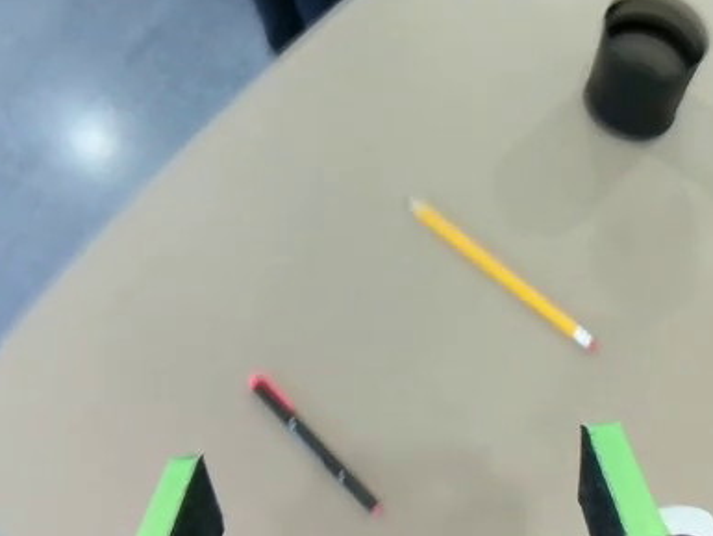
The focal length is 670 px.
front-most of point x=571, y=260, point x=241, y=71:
Point x=571, y=260
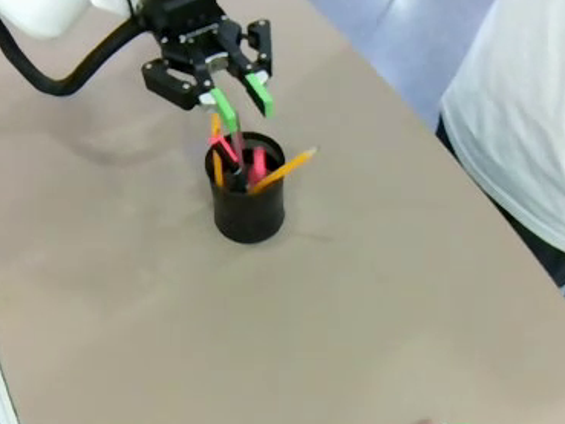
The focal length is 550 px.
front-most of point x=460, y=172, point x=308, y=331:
Point x=308, y=331
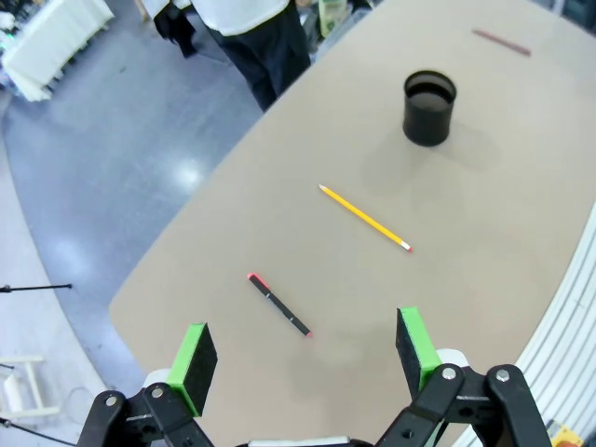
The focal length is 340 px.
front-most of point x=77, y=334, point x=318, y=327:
Point x=318, y=327
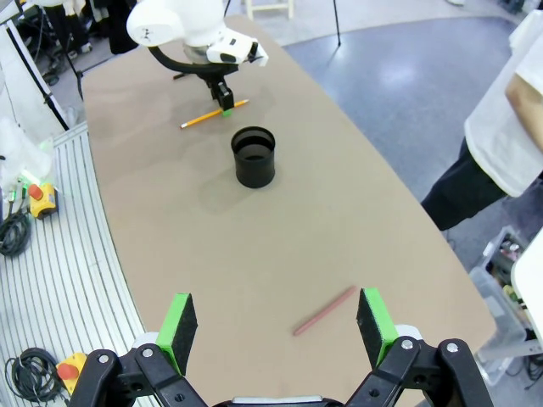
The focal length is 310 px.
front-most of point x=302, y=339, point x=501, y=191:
Point x=302, y=339
